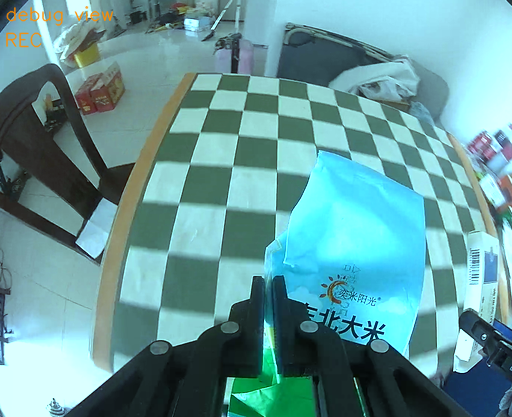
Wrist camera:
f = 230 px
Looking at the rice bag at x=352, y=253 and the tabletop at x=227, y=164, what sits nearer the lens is the rice bag.
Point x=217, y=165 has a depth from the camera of 38 cm.
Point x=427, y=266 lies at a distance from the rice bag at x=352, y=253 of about 35 cm.
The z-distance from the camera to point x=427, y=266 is 32 cm.
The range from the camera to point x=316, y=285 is 11 cm.
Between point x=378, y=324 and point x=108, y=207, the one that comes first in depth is point x=378, y=324.
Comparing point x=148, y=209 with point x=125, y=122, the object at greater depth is point x=125, y=122.
